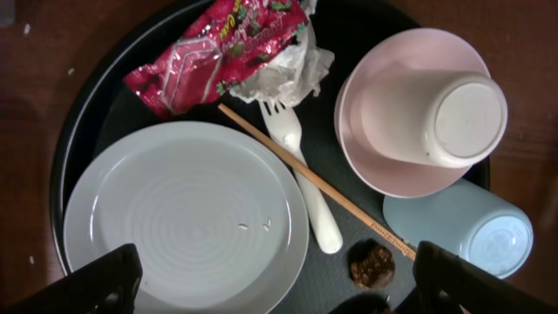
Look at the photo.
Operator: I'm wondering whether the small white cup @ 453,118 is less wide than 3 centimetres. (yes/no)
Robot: no
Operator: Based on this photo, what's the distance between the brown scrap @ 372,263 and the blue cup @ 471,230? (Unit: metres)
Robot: 0.10 metres
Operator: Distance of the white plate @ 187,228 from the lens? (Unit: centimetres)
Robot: 24 centimetres
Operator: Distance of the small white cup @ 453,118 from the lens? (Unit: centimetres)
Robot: 16 centimetres
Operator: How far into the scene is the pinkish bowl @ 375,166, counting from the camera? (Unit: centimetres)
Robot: 21 centimetres
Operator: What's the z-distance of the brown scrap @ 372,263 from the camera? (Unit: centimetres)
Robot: 26 centimetres
